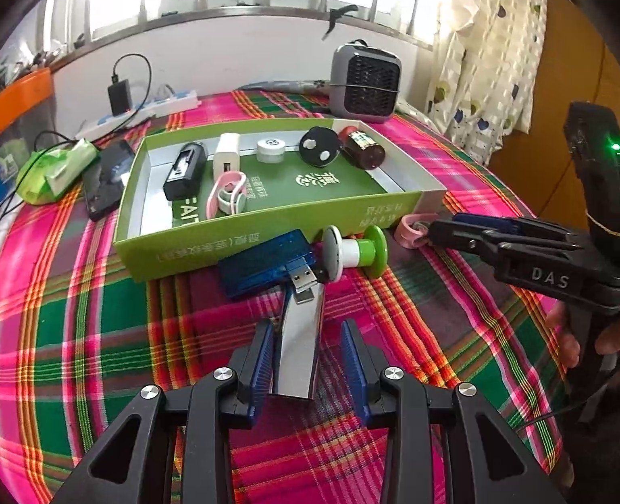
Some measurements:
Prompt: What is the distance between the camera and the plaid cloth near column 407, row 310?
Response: 0.144 meters

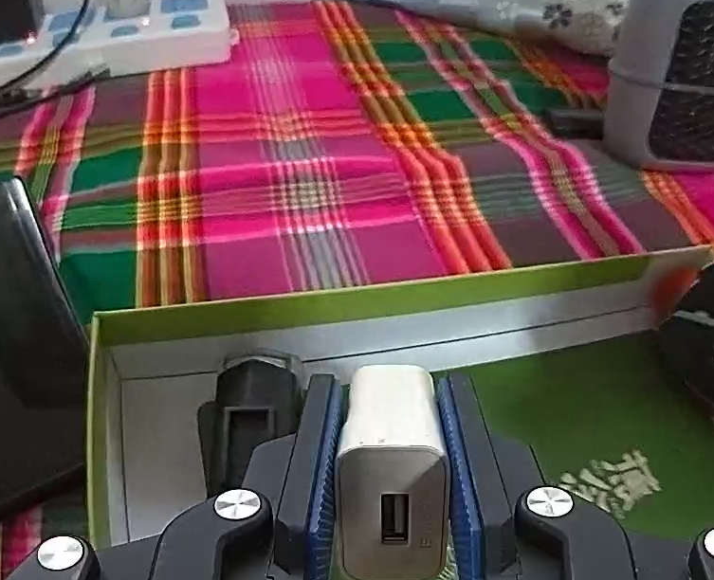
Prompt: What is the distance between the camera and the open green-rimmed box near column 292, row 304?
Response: 0.176 meters

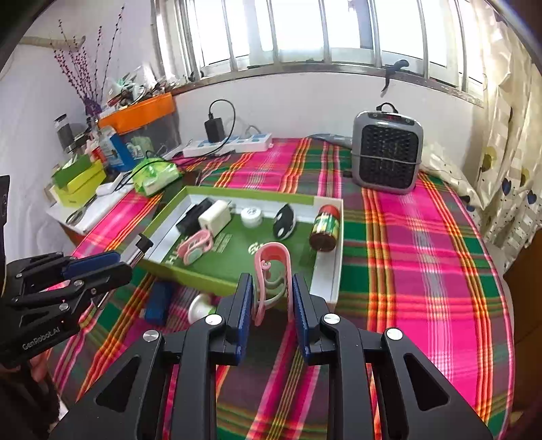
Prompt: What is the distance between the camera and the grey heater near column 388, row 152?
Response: 0.267 meters

